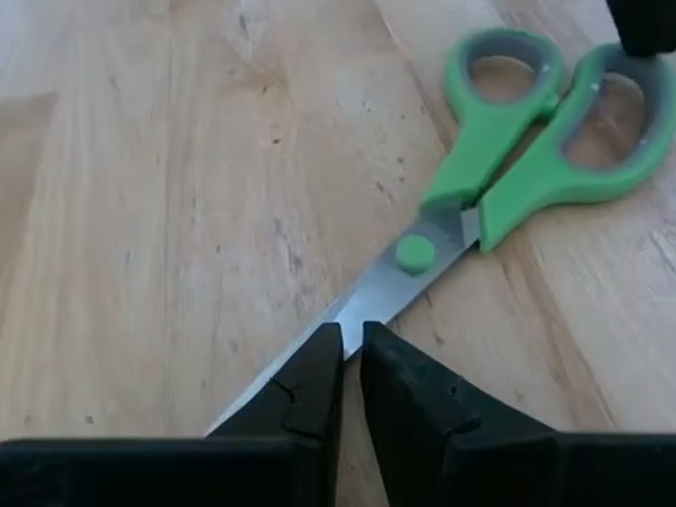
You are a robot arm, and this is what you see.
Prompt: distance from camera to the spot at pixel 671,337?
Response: 10.6 centimetres

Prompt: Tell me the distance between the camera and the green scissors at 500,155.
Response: 12.5 centimetres

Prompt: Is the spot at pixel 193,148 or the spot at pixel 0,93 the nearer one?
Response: the spot at pixel 193,148

